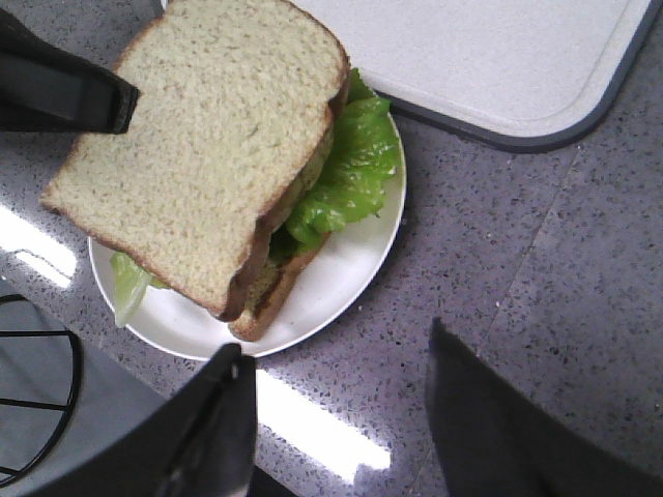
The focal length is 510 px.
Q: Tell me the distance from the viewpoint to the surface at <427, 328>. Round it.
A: Approximately 0.25m
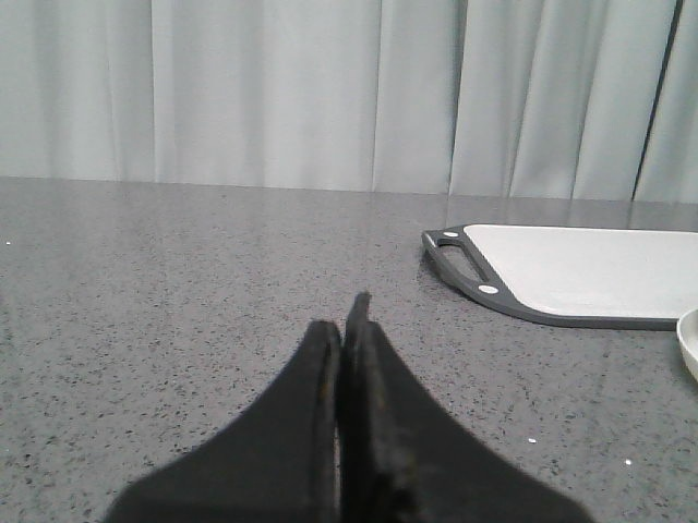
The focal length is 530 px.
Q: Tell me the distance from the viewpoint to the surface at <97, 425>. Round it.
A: Approximately 0.27m
